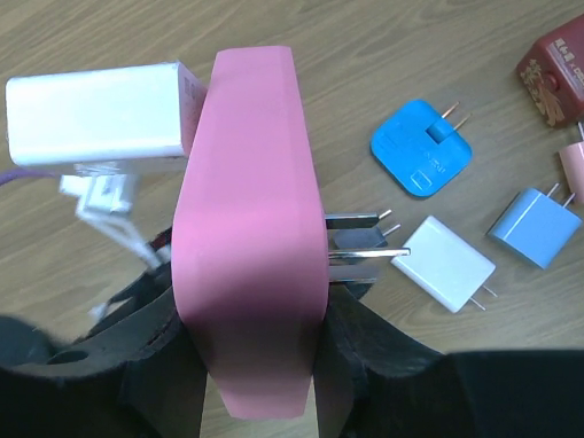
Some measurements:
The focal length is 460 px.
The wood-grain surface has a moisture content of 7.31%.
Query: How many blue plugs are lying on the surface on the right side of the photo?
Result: There are two blue plugs.
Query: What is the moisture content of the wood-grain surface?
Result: The moisture content of the wood-grain surface is 7.31%.
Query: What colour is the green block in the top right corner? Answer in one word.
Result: Red
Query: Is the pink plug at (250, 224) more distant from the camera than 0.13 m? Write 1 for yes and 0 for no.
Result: 0
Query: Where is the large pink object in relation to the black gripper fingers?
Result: The large pink object is between the black gripper fingers.
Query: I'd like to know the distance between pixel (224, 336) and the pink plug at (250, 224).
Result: My estimate is 0.028 m.
